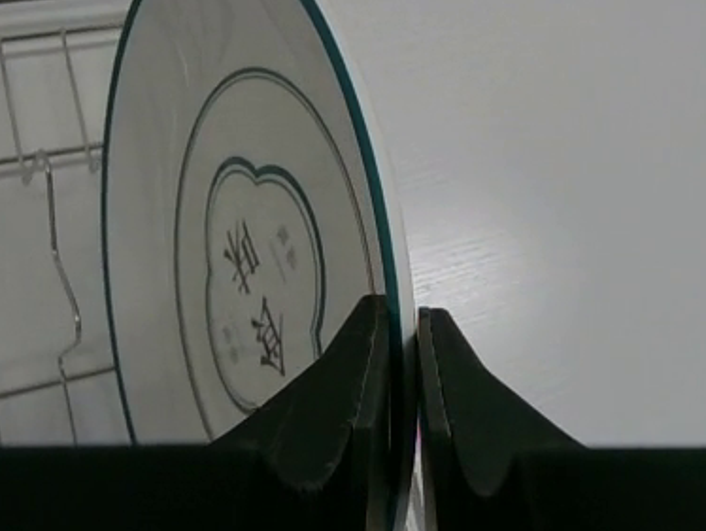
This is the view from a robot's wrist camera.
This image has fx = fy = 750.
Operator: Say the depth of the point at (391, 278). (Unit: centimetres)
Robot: 13.2
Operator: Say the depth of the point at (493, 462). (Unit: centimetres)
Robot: 7.5
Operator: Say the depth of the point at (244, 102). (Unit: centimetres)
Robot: 18.6
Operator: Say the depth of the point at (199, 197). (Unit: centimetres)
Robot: 21.9
